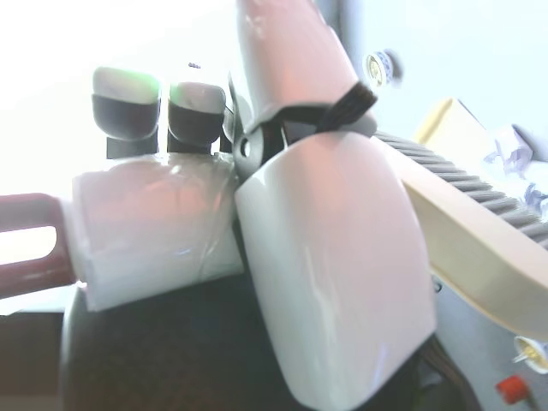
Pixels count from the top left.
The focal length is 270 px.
Prompt: How far off is the point at (518, 14) from whoever took this picture?
A) 0.16 m
B) 0.35 m
Response: A)

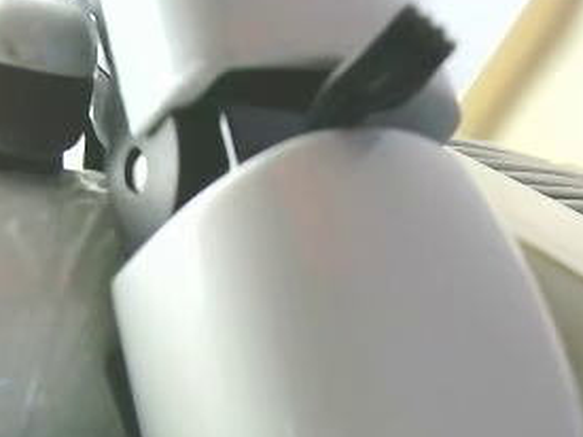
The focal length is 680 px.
Prompt: How far off is the point at (539, 85) from whoever took this picture?
A) 0.52 m
B) 0.36 m
C) 0.25 m
Response: C)

